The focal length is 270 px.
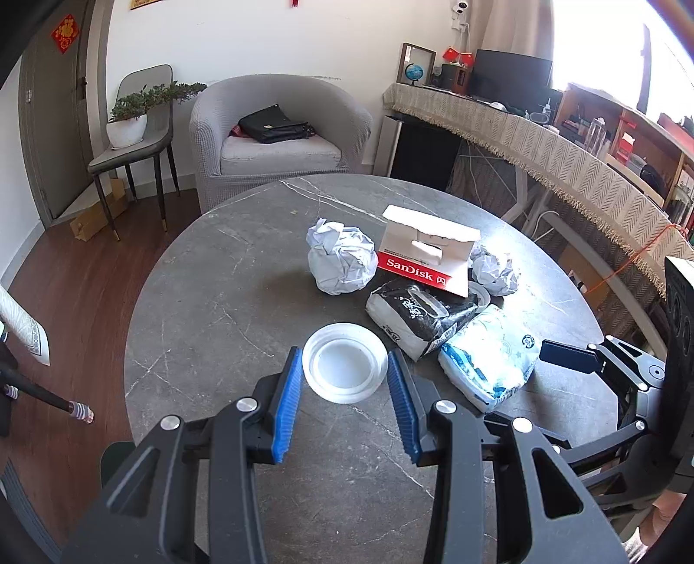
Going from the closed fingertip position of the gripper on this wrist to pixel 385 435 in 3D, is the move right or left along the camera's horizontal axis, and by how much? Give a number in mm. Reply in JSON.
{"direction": "right", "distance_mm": 23}

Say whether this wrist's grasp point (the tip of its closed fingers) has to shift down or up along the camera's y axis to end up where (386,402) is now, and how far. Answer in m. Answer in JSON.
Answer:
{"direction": "down", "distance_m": 0.032}

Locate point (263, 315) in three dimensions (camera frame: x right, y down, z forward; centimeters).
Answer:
(-5.5, 1.9, 17.6)

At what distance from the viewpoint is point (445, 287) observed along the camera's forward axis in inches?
7.27

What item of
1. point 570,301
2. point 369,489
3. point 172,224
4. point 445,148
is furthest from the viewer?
point 445,148

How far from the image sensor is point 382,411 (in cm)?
14.0

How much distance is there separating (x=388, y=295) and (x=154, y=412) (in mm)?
165

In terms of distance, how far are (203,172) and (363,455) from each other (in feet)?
3.308

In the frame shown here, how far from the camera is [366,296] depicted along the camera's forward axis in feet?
0.664

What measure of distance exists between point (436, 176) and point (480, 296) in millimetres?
1581

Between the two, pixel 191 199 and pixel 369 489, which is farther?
pixel 191 199

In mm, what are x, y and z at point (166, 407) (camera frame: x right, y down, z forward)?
(-103, 69, 117)

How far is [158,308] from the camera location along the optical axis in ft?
0.537

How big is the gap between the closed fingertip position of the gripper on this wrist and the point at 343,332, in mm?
12

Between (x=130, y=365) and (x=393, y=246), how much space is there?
21.3cm

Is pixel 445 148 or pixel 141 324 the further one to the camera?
pixel 445 148

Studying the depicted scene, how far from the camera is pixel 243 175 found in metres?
0.879

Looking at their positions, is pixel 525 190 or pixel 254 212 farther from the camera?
pixel 525 190

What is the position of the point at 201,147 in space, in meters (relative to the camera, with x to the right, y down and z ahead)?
(-0.494, -0.484, 0.735)

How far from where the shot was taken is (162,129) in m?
0.938

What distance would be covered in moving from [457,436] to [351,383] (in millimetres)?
65

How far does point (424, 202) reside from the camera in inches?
13.62

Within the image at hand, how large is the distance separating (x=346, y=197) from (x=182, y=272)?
0.694 feet

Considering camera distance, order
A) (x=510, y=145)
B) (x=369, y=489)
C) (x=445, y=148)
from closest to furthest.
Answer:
(x=369, y=489), (x=510, y=145), (x=445, y=148)

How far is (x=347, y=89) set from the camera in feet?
4.136

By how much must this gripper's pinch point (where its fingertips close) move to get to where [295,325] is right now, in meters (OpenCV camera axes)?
(-0.033, -0.010, 0.044)

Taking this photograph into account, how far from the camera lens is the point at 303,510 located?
3.70 inches
